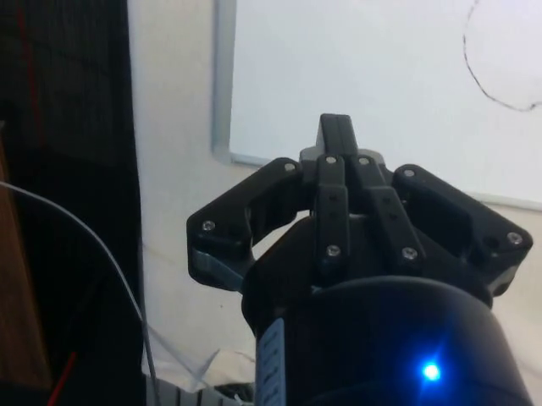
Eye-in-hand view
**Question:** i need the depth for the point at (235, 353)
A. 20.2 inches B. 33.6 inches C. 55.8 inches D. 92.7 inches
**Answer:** B. 33.6 inches

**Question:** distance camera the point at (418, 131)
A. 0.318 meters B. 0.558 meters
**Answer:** B. 0.558 meters

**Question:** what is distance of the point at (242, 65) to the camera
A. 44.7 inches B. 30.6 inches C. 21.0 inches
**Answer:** C. 21.0 inches

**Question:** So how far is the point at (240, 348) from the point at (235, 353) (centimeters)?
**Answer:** 1.5 centimeters

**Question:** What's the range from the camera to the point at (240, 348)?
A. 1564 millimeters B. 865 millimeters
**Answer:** B. 865 millimeters

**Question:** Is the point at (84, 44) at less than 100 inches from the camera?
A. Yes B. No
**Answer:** A. Yes

